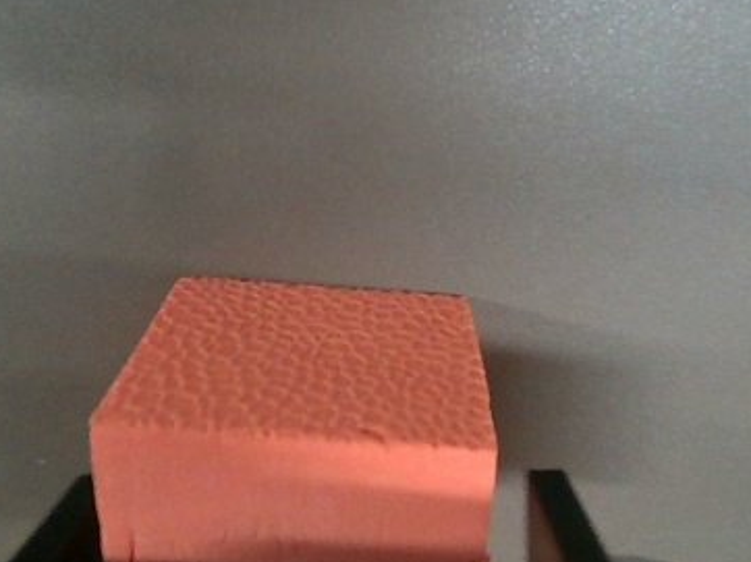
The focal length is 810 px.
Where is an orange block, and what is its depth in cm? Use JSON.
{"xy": [297, 448], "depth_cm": 11.5}
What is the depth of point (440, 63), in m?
0.152
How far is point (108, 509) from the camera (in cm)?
11.8
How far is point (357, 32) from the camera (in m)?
0.150
